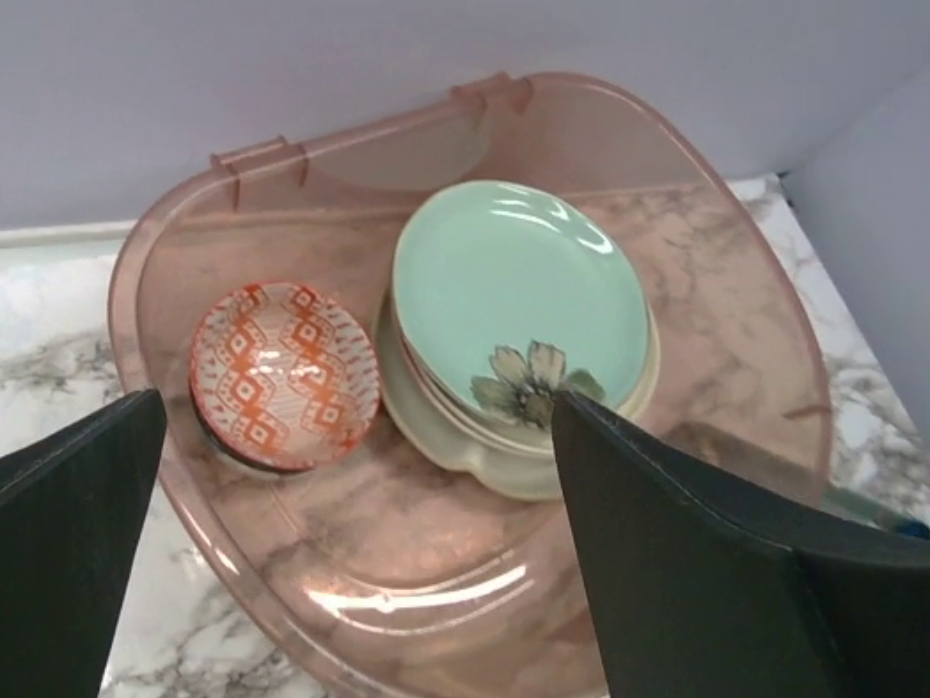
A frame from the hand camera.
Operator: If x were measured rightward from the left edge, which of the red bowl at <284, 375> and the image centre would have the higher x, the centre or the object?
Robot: The centre.
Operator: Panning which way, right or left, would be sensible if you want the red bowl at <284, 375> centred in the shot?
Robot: Left.
